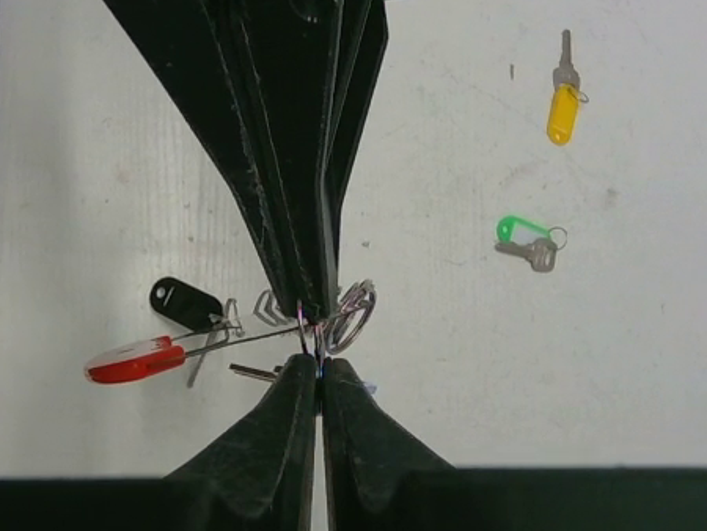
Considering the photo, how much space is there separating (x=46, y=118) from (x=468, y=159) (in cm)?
27.8

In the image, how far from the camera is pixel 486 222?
45.3cm

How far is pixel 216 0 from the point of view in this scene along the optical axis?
0.10 m

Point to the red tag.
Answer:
(139,360)

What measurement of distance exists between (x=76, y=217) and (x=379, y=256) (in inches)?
7.42

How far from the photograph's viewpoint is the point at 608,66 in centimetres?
51.8

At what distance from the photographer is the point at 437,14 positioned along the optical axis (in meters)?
0.45

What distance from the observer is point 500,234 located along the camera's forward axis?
45.7cm

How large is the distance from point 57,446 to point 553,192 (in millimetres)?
382

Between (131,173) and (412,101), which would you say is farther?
(412,101)

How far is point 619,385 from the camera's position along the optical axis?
1.607ft

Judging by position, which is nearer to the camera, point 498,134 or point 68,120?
point 68,120

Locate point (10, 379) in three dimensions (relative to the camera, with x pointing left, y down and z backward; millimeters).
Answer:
(181, 60, -316)

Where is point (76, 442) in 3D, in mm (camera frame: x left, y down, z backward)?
(151, 96, -326)

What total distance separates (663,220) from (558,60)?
161 mm

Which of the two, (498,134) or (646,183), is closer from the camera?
(498,134)

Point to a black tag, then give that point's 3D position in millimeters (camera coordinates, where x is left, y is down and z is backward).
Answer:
(187, 300), at (96, 21, -355)

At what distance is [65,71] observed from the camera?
1.132 feet

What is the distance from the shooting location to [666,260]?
52.4cm
